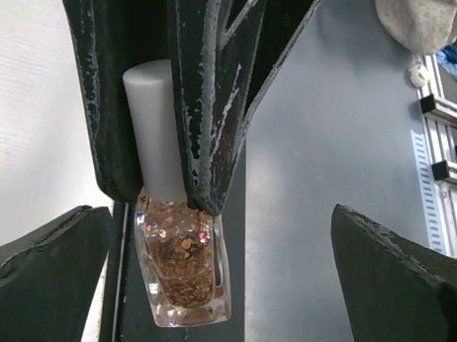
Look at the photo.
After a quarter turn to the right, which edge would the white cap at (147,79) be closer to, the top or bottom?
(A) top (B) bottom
(A)

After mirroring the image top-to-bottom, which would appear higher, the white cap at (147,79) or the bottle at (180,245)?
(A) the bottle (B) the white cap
(A)

